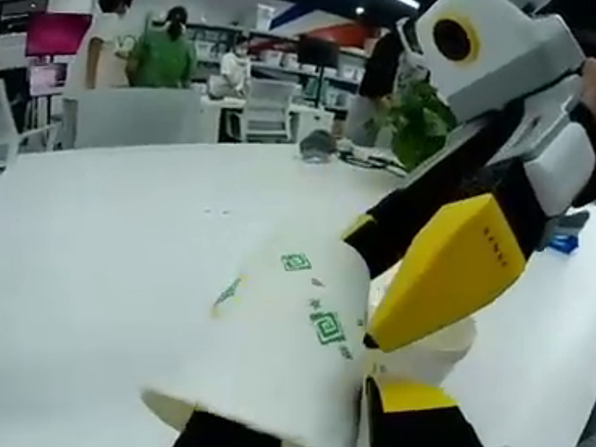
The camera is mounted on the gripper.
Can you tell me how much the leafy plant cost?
I can't tell its price.

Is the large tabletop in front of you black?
No, the tabletop is white.

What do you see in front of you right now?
I see a white table with a white object with green square patterns near yellow and black gripper parts, a green leafy plant farther back, and several people in a room with chairs and shelves.

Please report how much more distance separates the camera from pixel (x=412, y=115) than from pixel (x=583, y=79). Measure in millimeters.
679 mm

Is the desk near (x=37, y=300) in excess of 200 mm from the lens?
yes

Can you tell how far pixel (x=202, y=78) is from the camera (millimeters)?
4725 mm

